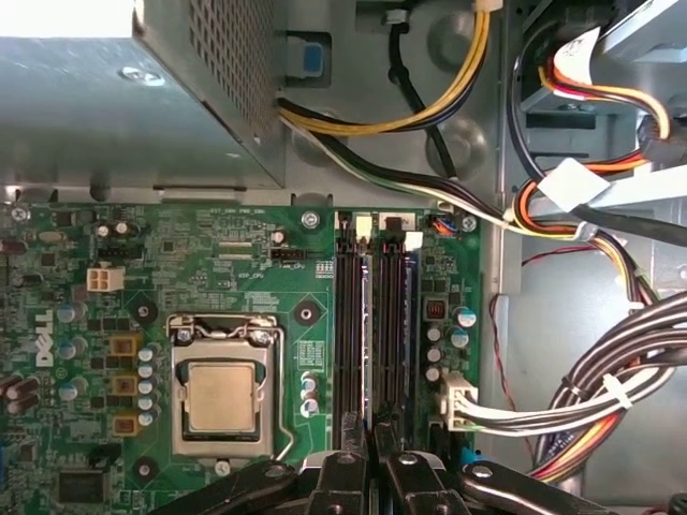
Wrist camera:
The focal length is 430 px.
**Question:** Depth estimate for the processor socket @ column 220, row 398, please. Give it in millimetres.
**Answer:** 192 millimetres

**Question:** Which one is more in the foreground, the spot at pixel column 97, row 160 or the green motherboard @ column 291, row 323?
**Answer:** the spot at pixel column 97, row 160

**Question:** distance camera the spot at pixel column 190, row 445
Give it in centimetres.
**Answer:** 19.4 centimetres

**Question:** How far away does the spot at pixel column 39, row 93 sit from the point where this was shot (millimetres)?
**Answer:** 76 millimetres

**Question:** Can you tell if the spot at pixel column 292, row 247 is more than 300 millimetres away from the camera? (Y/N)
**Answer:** N

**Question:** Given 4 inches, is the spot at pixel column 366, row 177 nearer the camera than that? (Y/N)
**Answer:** N

